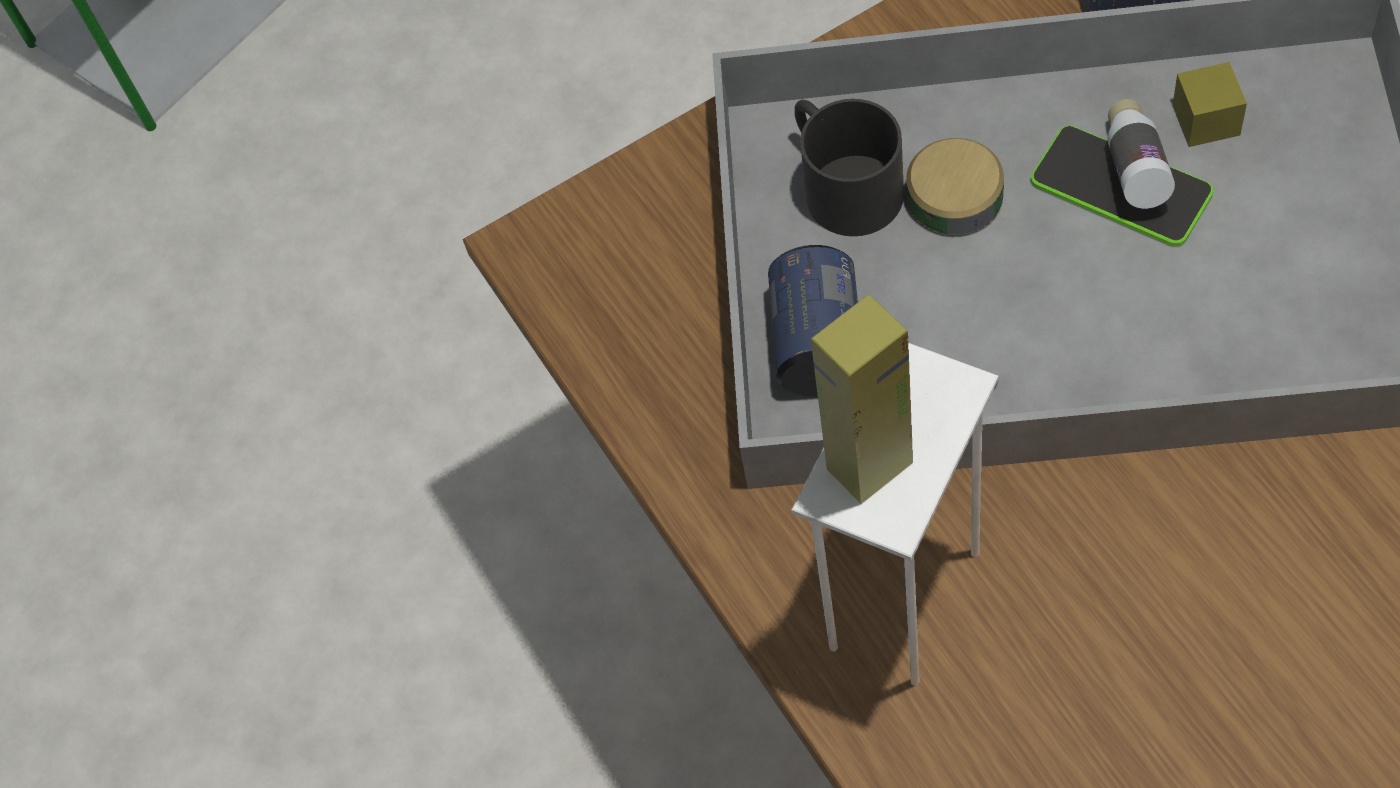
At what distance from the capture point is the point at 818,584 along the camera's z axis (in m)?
1.671

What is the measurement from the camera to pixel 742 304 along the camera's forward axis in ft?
5.911

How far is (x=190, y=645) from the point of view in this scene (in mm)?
2419

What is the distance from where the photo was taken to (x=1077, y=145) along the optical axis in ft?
6.020

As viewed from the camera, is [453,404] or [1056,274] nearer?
[1056,274]

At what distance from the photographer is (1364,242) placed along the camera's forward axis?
1765mm

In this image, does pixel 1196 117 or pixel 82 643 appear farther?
pixel 82 643

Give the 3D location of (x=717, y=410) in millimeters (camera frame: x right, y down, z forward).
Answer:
(15, 14, 1758)

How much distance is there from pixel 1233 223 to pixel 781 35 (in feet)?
3.559

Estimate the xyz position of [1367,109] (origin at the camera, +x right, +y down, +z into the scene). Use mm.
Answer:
(592, -253, 1830)

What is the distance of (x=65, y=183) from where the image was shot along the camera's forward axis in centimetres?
276.9

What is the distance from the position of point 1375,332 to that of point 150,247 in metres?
1.622

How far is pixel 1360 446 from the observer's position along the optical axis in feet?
5.503

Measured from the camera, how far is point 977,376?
1432mm

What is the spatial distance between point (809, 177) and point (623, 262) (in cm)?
18.7

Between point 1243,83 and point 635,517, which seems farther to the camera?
point 635,517

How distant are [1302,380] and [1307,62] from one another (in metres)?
0.330
